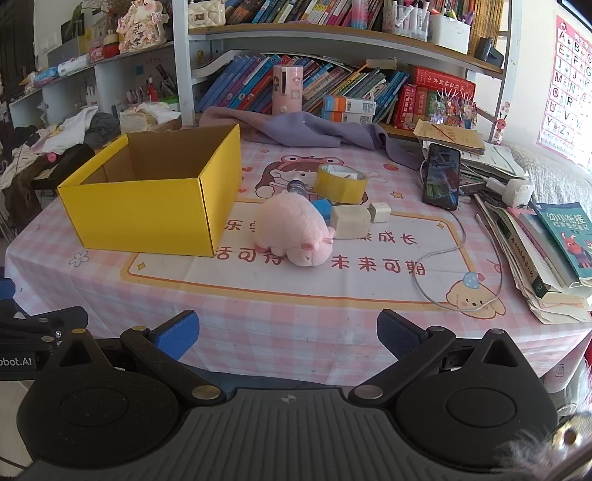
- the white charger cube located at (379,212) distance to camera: 0.416 metres
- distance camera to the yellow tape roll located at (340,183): 0.433 metres
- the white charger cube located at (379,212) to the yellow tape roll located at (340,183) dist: 0.078 metres
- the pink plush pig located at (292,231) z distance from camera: 0.321 metres
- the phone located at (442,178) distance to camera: 0.489 metres
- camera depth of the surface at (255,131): 0.672 metres
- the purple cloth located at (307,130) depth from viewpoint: 0.642 metres
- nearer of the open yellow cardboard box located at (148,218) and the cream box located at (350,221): the open yellow cardboard box
